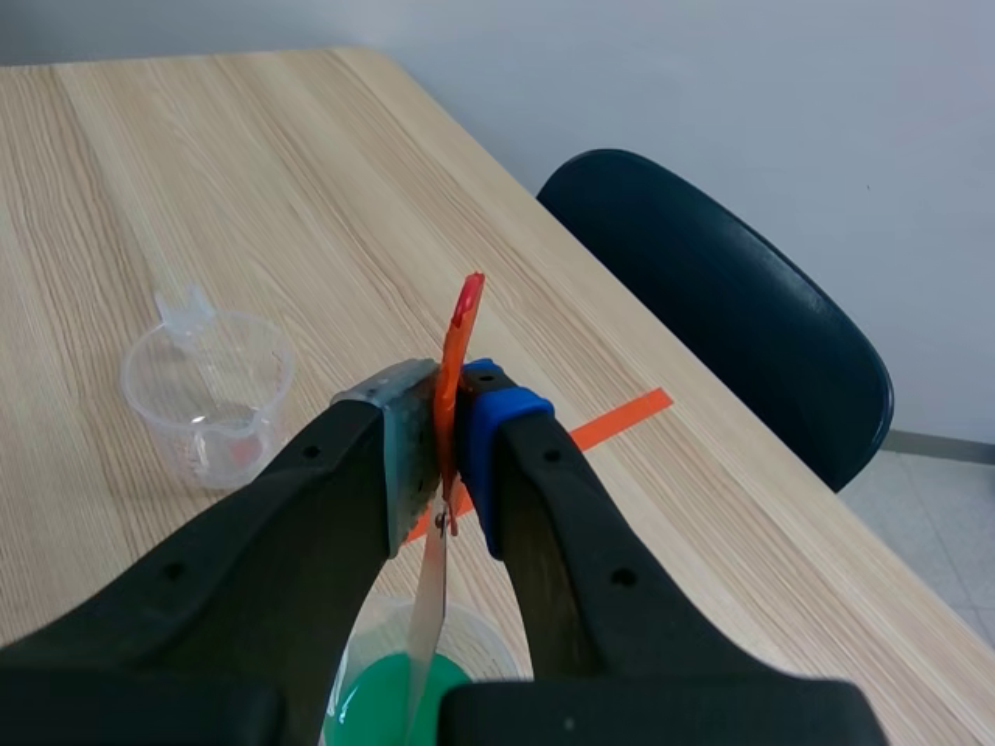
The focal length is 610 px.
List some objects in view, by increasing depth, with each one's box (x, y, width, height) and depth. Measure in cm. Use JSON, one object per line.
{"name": "clear cup with green liquid", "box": [322, 594, 197, 152], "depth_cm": 32.1}
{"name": "clear plastic cup", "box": [322, 594, 199, 152], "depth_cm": 36.4}
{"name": "clear plastic cup", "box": [121, 289, 173, 201], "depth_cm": 44.2}
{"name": "orange strip", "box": [406, 389, 267, 153], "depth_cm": 49.2}
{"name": "dark green chair", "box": [538, 149, 354, 342], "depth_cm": 58.5}

